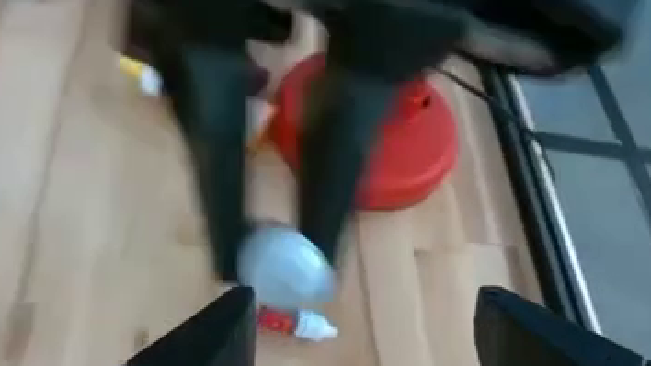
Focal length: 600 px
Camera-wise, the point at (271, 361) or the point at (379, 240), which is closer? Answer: point at (271, 361)
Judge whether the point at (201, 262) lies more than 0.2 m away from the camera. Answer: Yes
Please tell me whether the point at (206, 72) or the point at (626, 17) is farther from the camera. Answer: point at (626, 17)
